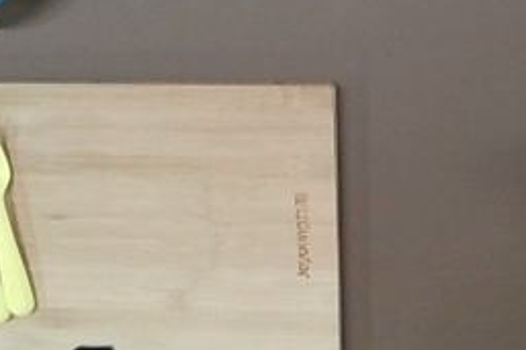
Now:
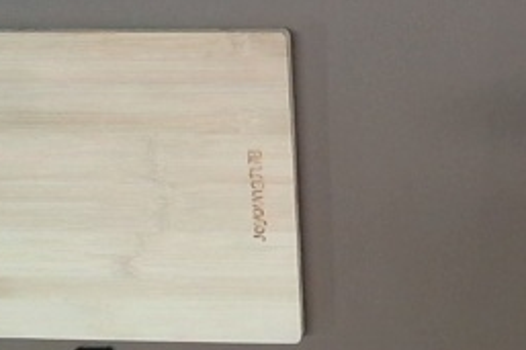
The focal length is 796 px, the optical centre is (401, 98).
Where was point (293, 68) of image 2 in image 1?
[338, 119]
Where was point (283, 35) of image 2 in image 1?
[330, 89]
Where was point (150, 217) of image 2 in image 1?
[204, 254]
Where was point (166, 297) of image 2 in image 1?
[216, 330]
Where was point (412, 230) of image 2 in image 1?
[444, 270]
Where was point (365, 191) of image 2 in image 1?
[401, 233]
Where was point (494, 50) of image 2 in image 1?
[520, 104]
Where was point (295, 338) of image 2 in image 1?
out of view
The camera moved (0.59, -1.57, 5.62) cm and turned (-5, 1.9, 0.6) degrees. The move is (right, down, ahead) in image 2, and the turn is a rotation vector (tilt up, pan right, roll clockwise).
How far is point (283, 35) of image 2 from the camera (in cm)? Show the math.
Match in image 1: (330, 89)
Lens distortion: small
Without the rotation = (330, 89) rotated by (5, -1.9, -0.6) degrees = (302, 20)
Shift in x = 302 - 283 = 19 px
Pixels from centre = 302 - 401 = -99 px
Depth = (focal length * move right - pixels from centre * move ahead) / shift = (796 * 0.59 - (-99) * 5.62) / 19 = (469.64 - (-556.38)) / 19 = 1026.02 / 19 = 54.0 cm
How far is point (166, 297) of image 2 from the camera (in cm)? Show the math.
Match in image 1: (216, 330)
Lens distortion: small
Without the rotation = (216, 330) rotated by (5, -1.9, -0.6) degrees = (194, 260)
Shift in y = 260 - 297 = -37 px
Pixels from centre = 260 - 98 = 162 px
Depth = (focal length * move down - pixels from centre * move ahead) / shift = (796 * (-1.57) - 162 * 5.62) / (-37) = (-1249.72 - 910.44) / (-37) = -2160.16 / (-37) = 58.4 cm
